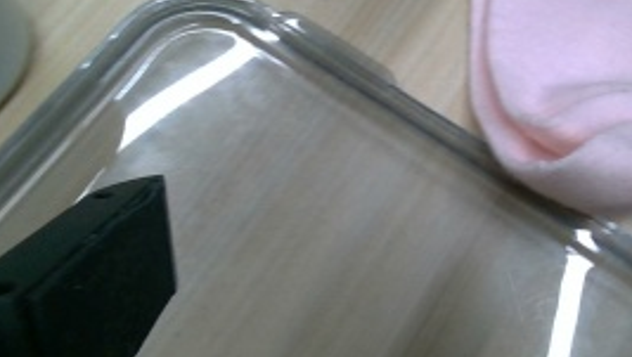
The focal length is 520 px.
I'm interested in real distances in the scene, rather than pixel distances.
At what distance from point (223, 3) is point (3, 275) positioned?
0.124 m

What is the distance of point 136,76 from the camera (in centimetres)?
16.4

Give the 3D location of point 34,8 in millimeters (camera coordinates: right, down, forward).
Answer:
(-87, -53, 173)

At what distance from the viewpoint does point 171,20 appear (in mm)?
169

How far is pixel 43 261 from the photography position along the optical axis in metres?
0.068

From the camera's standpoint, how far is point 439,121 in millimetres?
156

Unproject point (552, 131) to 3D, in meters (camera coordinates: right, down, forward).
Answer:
(0.074, -0.015, 0.154)

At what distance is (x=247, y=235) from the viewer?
14.8 cm

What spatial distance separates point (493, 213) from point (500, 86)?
4.3 cm

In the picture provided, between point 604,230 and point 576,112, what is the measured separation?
0.127ft

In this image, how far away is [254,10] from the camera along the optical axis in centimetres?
16.9

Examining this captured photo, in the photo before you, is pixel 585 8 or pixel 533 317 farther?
pixel 585 8

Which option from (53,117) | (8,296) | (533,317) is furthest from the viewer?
(53,117)

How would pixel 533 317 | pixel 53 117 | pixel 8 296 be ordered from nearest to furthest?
pixel 8 296 → pixel 533 317 → pixel 53 117

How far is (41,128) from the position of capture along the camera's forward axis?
15.9 centimetres

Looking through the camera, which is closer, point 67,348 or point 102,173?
point 67,348

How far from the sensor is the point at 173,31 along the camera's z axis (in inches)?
6.61

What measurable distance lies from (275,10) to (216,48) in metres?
0.023

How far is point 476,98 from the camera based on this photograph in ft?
0.522

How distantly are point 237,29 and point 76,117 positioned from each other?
54 mm

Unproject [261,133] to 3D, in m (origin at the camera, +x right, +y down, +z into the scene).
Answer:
(-0.016, -0.013, 0.157)

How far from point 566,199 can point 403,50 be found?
6.9 centimetres
